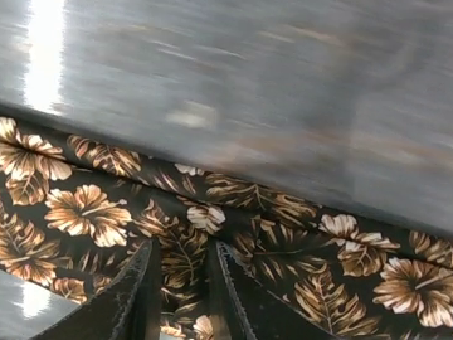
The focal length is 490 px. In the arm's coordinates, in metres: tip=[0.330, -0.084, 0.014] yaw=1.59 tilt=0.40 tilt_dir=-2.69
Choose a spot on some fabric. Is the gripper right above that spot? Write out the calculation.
Fabric: pixel (48, 205)
Going straight down, the gripper lands at: (187, 249)
Gap right in the image ≈ -0.045 m
Gap up in the image ≈ 0.009 m
Image right, in the arm's axes = (cos(yaw), sin(yaw)) = (cos(1.59), sin(1.59)) = (-0.019, 1.000)
Image up, in the arm's axes = (-sin(yaw), cos(yaw)) = (-1.000, -0.019)
Move = gap right × image right + gap up × image up = -0.045 × (-0.019, 1.000) + 0.009 × (-1.000, -0.019) = (-0.008, -0.045) m
Target = tip + move = (0.330, -0.084) + (-0.008, -0.045) = (0.322, -0.129) m
Length of the move = √((-0.008)² + (-0.045)²) = 0.046 m
Lined up (within 0.02 m)? 0.046 ≥ 0.02, so no
